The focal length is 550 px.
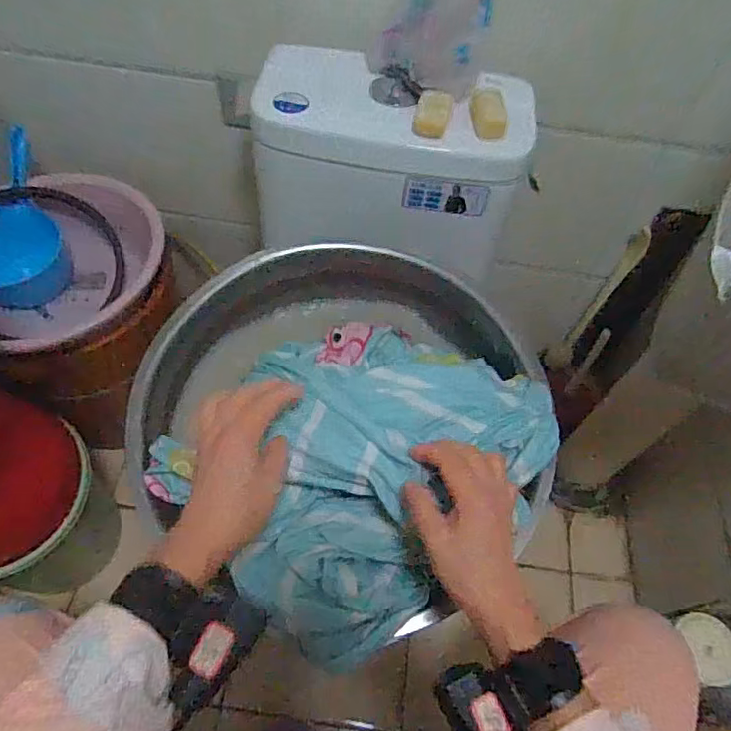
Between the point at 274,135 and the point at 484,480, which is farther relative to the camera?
the point at 274,135

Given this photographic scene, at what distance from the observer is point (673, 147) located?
934 mm

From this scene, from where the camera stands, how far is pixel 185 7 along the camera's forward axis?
0.903m

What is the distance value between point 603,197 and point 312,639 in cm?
92.5

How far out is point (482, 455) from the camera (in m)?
0.453

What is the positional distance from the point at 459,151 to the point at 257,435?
0.474 metres

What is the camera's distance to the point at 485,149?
0.693 m

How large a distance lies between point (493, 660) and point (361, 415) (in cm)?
21.5

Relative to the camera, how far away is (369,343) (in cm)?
69.0

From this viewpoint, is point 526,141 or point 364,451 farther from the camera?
point 526,141

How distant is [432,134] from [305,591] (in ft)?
1.745

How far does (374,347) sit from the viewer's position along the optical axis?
0.690 meters

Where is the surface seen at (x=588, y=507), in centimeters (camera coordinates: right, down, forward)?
(47.6, 30.4, 118.5)

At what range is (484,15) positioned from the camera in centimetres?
64.4

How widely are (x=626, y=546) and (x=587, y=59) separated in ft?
2.944

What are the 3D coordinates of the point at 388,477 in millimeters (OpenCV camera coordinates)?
(20, 97, 479)

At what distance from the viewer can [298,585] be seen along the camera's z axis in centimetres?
49.8

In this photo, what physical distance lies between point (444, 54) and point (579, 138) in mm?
441

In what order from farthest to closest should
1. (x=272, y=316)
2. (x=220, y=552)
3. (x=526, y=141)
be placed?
(x=272, y=316) > (x=526, y=141) > (x=220, y=552)

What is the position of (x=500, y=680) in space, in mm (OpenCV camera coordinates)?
(90, 211, 370)

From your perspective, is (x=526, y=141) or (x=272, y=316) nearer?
(x=526, y=141)

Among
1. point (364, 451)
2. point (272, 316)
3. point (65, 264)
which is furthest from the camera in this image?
point (65, 264)

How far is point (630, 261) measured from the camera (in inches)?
42.14
